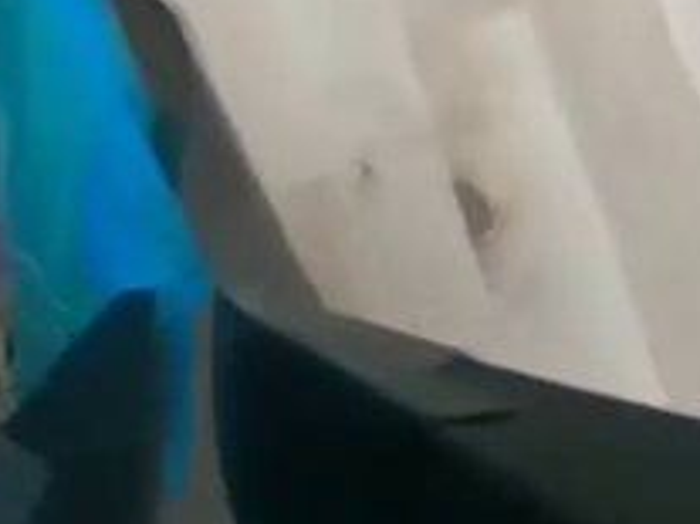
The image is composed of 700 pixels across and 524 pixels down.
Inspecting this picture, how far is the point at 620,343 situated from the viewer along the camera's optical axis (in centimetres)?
41.2

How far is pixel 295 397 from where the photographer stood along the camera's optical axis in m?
0.082

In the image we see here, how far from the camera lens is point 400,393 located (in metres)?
0.079

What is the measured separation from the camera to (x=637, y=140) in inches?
16.55

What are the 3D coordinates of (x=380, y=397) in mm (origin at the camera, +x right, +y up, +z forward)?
(2, -9, 82)

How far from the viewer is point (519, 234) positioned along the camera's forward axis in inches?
16.66

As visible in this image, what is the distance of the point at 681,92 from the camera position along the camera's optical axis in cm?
42.0

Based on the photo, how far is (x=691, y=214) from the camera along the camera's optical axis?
1.359ft

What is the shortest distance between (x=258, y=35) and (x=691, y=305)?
0.187 meters

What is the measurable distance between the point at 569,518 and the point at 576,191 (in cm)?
36.9

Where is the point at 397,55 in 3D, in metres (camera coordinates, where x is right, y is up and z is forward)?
(0.017, 0.081, 0.440)

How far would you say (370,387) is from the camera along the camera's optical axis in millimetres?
83

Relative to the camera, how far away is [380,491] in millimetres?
69

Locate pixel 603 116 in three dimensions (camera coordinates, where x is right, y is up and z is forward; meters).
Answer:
(0.088, 0.054, 0.424)
